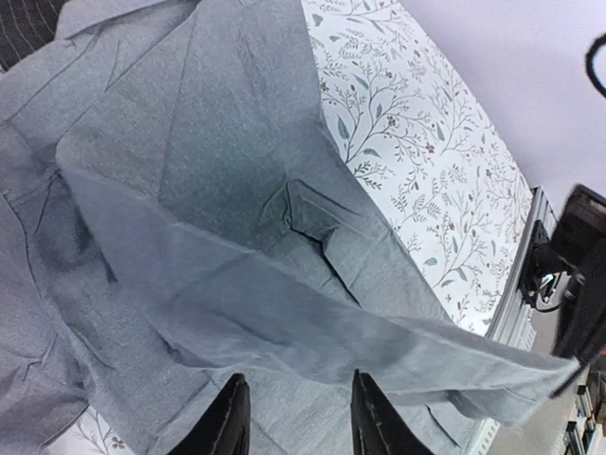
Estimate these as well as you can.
The camera's distance to pixel [347, 176] comes out to thirty-one centimetres.
Measured in 3D, the distance from pixel [204, 82] to pixel [347, 176] is sixteen centimetres.
The vector from pixel [350, 25] to pixel [502, 430] has a length of sixty-nine centimetres.
Pixel [519, 104] sits fifty-four centimetres from the camera.
